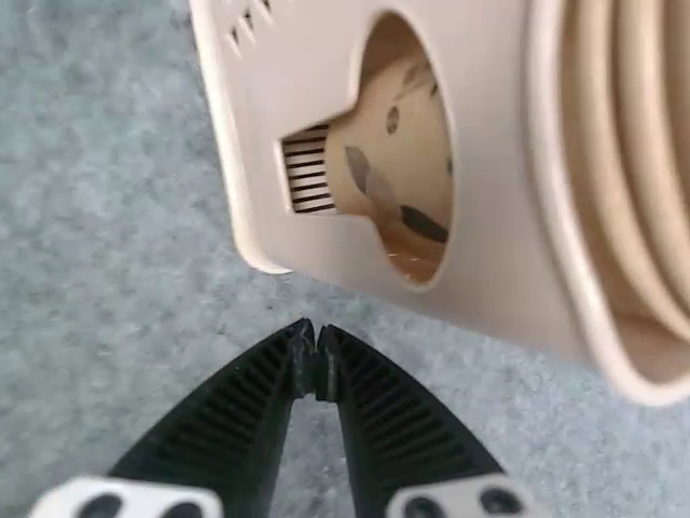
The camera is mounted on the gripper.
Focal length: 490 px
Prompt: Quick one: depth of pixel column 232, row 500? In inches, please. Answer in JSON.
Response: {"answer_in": 3.0}

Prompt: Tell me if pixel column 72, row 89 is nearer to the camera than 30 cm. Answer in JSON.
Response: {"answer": true}

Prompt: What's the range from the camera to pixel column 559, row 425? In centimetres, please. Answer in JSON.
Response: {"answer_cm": 31.8}

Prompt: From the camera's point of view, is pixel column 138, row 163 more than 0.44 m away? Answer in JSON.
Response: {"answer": false}

